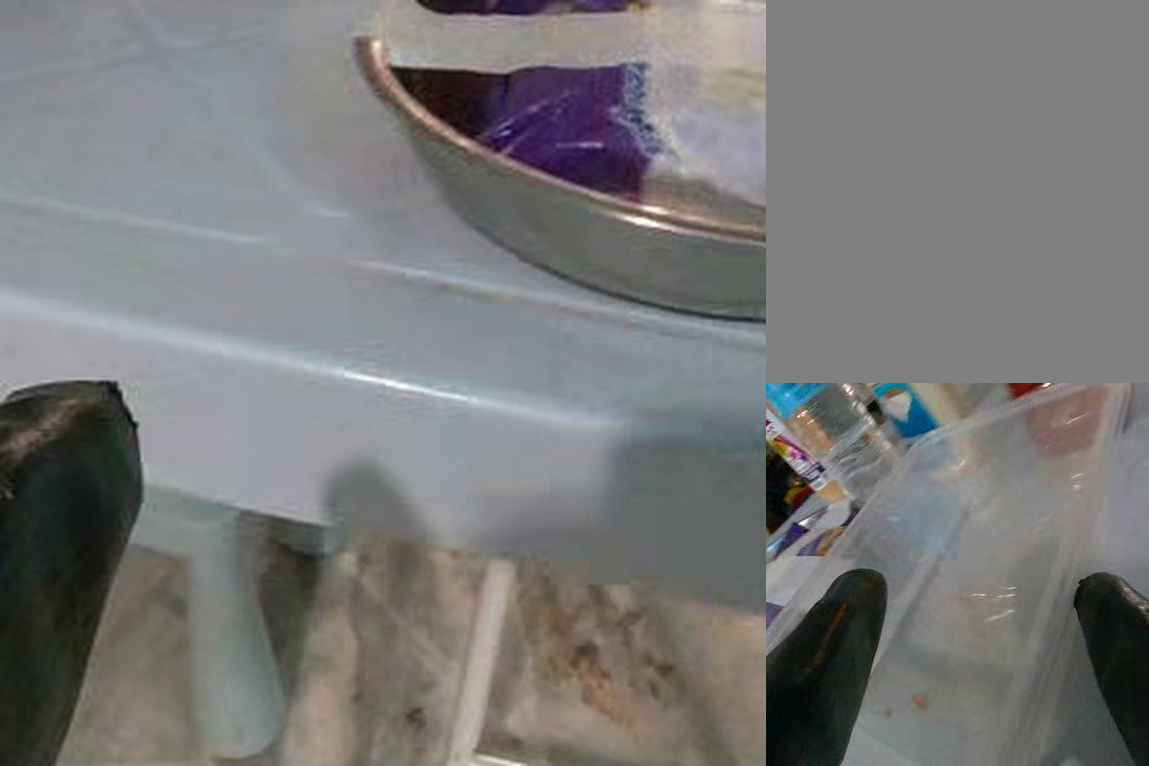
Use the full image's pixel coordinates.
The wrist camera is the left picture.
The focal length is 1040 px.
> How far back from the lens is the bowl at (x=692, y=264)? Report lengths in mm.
195 millimeters
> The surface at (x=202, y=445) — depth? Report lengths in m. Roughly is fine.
0.21 meters
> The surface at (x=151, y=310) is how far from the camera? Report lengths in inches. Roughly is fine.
8 inches
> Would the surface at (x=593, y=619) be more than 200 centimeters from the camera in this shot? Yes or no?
No
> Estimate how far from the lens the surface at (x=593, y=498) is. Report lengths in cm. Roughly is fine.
19 centimeters
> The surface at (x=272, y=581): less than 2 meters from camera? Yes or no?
Yes
